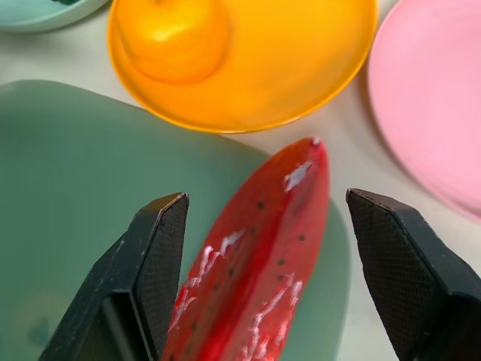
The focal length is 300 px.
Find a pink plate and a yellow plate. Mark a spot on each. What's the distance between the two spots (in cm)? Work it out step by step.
Pink plate: pixel (425, 64), depth ≈ 21.2 cm
Yellow plate: pixel (291, 54), depth ≈ 22.2 cm
Difference in the image plane ≈ 9.6 cm
Depth difference = 22.2 - 21.2 = 1.0 cm
Total distance = sqrt(difference in the image plane^2 + depth difference^2) = sqrt(9.6^2 + 1.0^2) = 9.7 cm
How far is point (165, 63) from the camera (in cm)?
19.3
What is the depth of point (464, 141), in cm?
19.6
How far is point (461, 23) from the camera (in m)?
0.219
